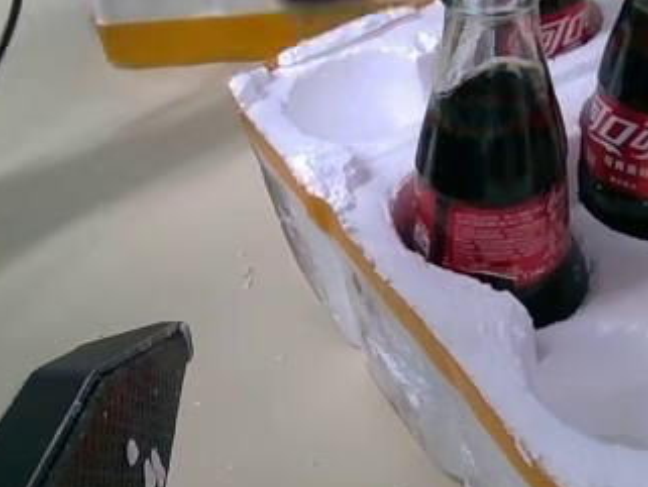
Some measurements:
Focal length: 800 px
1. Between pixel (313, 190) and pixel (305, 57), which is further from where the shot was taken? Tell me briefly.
My answer is pixel (305, 57).
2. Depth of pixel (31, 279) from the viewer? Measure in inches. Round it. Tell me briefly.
I'd estimate 16 inches.
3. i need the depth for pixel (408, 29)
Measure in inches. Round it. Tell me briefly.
Maybe 13 inches.
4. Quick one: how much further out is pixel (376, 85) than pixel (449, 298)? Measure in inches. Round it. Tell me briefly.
Looks like 4 inches.
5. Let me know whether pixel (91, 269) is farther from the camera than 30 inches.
No.
